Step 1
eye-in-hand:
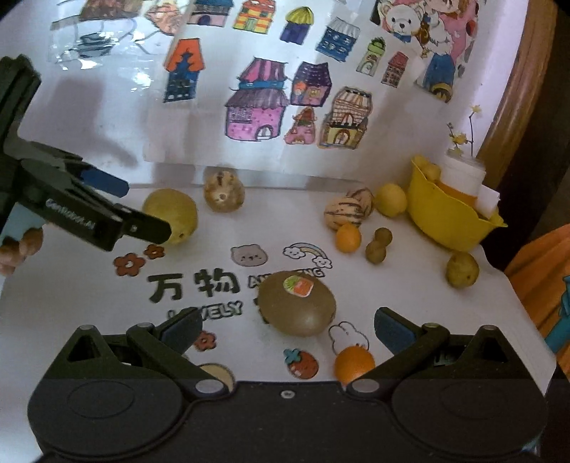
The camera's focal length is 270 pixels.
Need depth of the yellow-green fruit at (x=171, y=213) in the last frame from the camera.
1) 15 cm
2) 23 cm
2
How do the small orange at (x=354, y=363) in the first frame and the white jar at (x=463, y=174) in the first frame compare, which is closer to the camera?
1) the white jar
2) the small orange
2
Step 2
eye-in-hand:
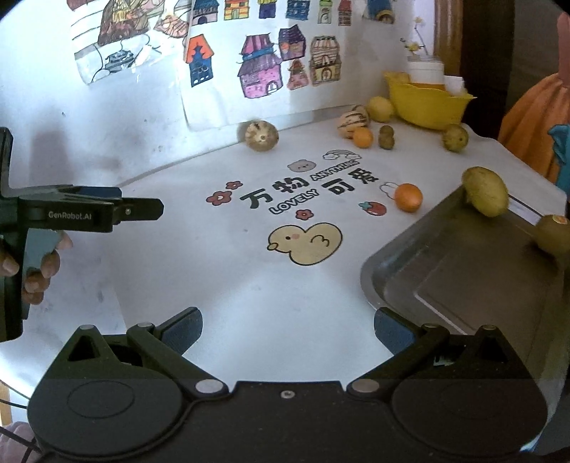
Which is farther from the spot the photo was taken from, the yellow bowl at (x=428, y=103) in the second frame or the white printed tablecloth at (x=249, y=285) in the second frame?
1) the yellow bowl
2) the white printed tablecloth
1
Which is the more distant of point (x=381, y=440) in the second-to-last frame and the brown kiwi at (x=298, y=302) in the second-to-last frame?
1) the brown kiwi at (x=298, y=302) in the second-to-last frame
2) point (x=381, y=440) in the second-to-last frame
1
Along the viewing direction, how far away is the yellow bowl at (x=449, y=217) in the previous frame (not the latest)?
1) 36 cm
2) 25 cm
1
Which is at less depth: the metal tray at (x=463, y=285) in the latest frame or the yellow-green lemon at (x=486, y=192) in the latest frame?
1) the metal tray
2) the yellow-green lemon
1
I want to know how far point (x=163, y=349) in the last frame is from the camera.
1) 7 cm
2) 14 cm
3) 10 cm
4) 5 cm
1
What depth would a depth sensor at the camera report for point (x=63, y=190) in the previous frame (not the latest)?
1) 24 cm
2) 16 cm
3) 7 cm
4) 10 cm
4
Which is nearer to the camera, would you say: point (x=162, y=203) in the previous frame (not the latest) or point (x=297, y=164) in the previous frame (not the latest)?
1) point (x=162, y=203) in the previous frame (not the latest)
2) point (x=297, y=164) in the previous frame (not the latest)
1
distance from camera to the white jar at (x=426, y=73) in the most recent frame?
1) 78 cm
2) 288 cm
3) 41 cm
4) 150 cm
3
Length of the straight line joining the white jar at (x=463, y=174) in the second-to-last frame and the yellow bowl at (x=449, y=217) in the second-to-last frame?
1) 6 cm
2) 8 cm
2
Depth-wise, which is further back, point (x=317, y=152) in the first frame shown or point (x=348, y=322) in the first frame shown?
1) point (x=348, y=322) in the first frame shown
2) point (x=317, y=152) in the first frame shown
2
